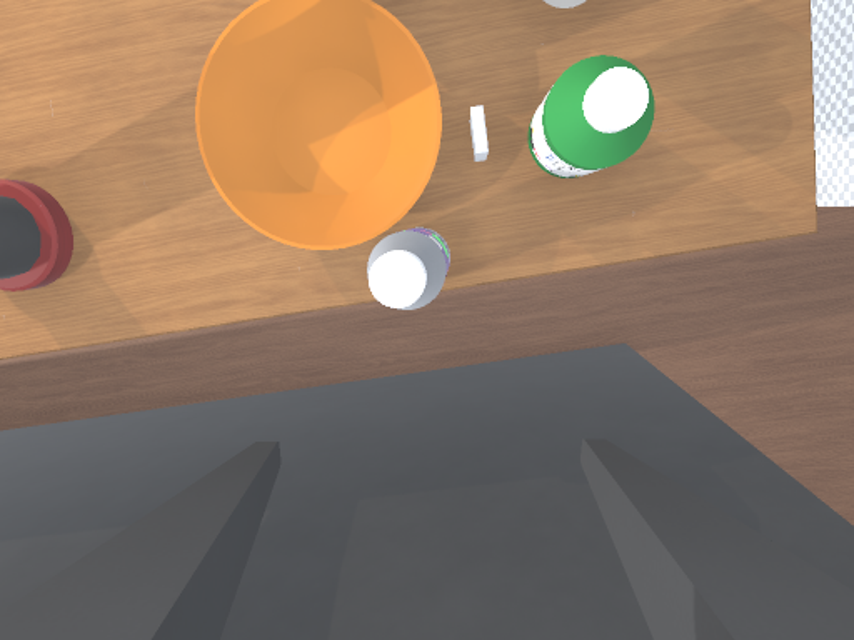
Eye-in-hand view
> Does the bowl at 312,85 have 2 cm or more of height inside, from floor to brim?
Yes
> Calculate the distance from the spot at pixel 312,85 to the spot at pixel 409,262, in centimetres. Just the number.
21
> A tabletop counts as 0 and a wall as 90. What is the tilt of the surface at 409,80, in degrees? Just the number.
47
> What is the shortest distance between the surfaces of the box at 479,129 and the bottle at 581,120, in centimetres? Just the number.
3
